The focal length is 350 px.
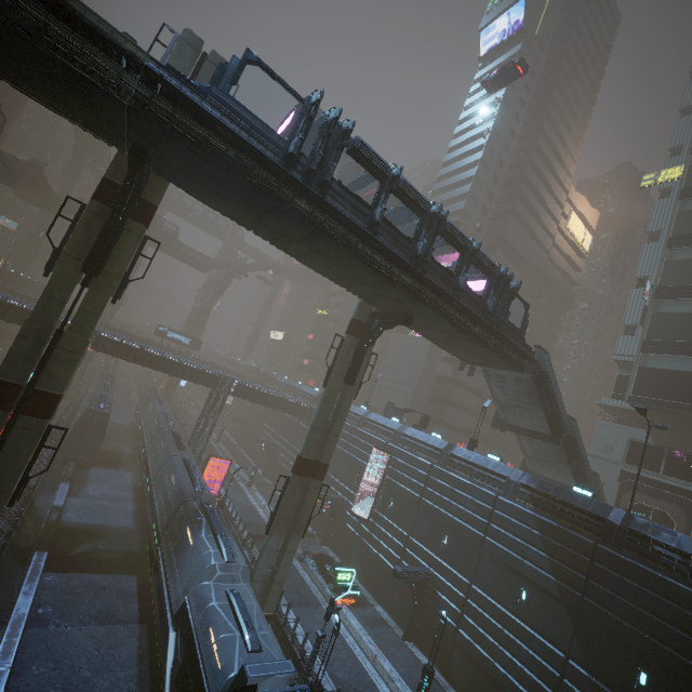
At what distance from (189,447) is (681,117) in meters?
73.0

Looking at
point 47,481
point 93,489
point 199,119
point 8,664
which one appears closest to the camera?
point 199,119

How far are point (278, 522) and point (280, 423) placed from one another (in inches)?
1341

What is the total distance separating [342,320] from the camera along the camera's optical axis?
239ft

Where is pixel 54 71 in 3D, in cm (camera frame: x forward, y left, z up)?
(1044, 879, 827)

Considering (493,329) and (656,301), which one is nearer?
(493,329)

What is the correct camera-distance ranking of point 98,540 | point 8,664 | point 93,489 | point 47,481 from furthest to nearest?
1. point 93,489
2. point 47,481
3. point 98,540
4. point 8,664

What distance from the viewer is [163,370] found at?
1379 inches

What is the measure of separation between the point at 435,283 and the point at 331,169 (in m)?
7.17

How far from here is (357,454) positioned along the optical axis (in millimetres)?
36781

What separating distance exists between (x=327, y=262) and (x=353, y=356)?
690 cm

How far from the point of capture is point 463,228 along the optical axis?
171 ft

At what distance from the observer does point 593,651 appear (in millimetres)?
17656

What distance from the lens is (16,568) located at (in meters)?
19.2

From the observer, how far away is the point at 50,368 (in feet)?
45.9

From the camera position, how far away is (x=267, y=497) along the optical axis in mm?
41938

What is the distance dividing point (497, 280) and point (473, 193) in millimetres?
40211

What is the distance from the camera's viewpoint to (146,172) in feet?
45.3

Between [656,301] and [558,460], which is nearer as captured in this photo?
[558,460]

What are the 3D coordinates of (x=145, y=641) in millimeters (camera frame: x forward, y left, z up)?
(18016, 10443, -15398)

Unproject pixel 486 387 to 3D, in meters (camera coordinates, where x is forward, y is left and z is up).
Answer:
(51.72, -20.93, -6.22)

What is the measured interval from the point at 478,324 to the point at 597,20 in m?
79.0

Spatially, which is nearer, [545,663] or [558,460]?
[545,663]
